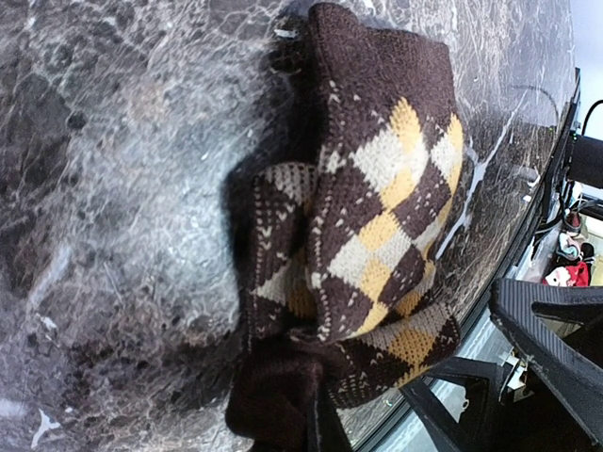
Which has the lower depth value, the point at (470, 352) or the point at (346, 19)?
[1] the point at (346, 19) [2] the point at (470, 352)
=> 1
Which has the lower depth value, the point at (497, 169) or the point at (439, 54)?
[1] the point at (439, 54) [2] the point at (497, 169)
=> 1
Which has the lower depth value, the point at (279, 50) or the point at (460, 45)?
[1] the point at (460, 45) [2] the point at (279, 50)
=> 2
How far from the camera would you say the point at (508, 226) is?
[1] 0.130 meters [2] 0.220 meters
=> 2
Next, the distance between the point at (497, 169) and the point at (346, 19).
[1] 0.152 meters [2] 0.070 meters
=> 1
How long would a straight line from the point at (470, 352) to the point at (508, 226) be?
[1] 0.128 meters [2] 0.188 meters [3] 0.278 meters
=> 1
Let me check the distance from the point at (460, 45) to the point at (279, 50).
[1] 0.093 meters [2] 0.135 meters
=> 1
